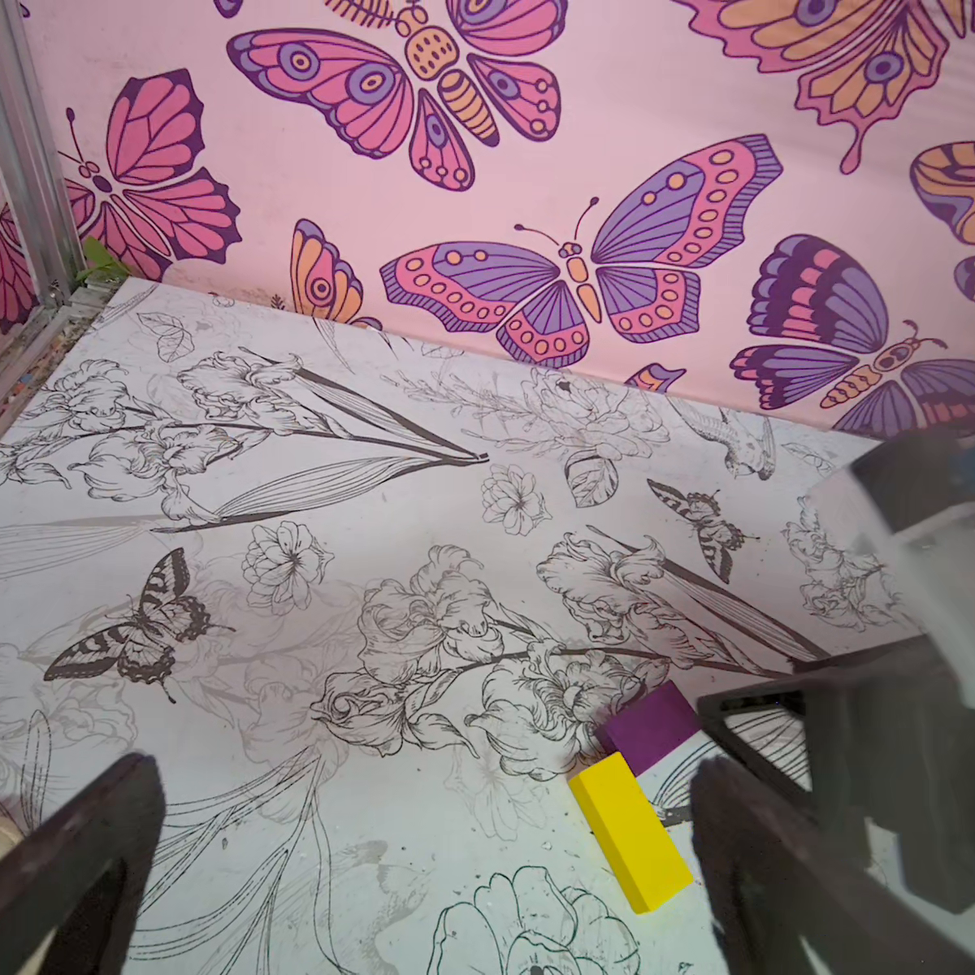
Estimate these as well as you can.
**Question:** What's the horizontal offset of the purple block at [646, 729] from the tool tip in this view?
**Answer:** It's 12 centimeters to the right.

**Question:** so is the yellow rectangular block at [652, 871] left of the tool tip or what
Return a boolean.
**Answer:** False

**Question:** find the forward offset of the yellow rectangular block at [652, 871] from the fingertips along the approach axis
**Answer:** It's 9 centimeters.

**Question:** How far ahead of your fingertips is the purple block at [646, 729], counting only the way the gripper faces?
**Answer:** Close to 16 centimeters.

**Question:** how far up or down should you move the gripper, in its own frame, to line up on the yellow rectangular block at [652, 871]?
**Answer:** You'd move 19 centimeters down.

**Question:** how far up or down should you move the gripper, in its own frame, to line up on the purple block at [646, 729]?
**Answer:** The gripper should go 17 centimeters down.

